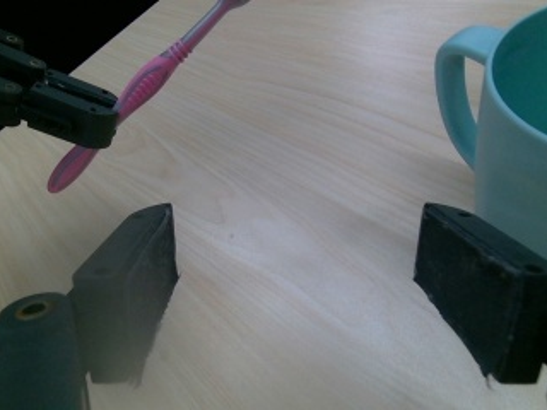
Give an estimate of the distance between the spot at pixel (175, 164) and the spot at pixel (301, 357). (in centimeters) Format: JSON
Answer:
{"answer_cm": 19.3}
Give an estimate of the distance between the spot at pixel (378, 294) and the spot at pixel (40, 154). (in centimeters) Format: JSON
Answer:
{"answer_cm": 38.1}
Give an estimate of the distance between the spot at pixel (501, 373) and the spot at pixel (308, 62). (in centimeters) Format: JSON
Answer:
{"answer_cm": 31.3}
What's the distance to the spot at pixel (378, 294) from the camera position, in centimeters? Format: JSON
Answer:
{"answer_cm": 20.3}
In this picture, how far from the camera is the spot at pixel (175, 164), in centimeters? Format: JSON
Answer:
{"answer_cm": 31.6}
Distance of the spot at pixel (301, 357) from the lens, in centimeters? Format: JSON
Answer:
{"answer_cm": 19.7}
